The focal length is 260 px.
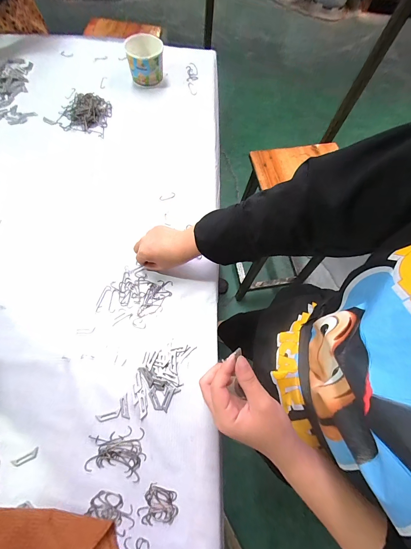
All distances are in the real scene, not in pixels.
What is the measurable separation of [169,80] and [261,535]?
4.952ft

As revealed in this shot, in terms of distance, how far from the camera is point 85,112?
1.979ft

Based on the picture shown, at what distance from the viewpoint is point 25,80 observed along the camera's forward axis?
0.668 meters

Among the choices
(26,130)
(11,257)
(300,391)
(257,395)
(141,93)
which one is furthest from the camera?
(141,93)

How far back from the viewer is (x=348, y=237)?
31.0cm

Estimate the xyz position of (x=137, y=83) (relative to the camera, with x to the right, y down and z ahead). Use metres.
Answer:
(-0.174, -0.489, 0.673)

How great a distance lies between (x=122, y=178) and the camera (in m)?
0.622

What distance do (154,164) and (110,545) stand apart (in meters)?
0.692

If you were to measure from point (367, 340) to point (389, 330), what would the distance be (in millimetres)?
17

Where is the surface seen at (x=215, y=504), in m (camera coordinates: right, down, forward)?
(0.014, 0.310, 0.356)

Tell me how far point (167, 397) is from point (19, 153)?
59.9 centimetres

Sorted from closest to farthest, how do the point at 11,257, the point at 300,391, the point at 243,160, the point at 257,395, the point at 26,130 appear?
the point at 257,395 → the point at 300,391 → the point at 11,257 → the point at 26,130 → the point at 243,160

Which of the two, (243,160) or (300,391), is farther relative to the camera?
(243,160)

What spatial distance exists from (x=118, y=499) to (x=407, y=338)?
1.327ft

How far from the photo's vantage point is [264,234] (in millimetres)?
367

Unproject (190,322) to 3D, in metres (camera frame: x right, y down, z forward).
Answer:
(-0.025, 0.083, 0.451)

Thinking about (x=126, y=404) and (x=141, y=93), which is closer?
(x=126, y=404)

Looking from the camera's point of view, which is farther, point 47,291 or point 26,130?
point 26,130

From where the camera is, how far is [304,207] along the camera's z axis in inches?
12.24

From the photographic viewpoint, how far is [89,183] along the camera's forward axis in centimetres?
59.2

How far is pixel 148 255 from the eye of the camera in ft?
1.378

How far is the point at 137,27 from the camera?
105.5 centimetres

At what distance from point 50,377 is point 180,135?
60.0 cm
